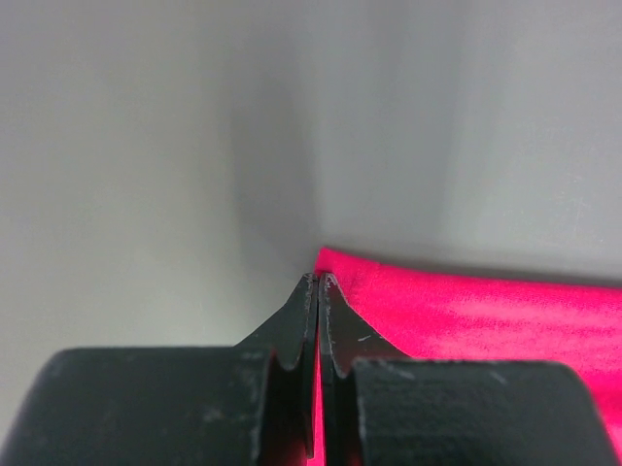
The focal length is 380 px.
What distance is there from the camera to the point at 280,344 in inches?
3.16

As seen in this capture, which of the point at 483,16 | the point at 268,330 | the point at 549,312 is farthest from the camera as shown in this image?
the point at 549,312

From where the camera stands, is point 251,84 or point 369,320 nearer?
point 251,84

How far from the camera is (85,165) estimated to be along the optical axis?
149mm

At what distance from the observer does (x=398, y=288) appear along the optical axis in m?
0.15

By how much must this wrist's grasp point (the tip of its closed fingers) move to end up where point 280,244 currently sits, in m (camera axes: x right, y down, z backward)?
(-0.015, -0.015, -0.002)

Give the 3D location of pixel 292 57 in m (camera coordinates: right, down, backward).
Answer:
(-0.008, -0.057, -0.123)

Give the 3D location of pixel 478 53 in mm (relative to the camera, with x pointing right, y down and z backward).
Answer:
(50, -55, -115)

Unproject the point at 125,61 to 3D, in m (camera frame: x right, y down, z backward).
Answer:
(-0.066, -0.060, -0.131)

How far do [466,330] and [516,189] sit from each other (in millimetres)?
57

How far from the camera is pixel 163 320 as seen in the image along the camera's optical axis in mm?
175

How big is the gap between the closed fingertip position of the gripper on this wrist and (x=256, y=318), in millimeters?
37

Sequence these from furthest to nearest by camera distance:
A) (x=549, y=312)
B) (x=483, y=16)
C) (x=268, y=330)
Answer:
(x=549, y=312), (x=483, y=16), (x=268, y=330)

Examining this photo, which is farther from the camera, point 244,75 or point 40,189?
point 40,189

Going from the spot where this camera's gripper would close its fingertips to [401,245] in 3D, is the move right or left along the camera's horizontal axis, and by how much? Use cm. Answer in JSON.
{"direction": "right", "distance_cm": 3.2}

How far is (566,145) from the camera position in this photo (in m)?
0.12

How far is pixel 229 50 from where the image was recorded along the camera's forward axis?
0.12 m

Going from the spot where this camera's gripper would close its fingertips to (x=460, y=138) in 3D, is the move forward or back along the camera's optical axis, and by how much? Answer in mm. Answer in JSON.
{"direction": "back", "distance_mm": 24}

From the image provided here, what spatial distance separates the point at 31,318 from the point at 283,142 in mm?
158

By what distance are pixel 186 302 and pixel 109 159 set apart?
67 mm

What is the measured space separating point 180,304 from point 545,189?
15.3 centimetres

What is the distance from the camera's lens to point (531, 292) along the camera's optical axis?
14.1 cm

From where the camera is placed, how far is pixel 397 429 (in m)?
0.03

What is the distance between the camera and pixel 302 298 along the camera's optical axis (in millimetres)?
114

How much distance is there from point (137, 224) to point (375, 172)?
0.326ft
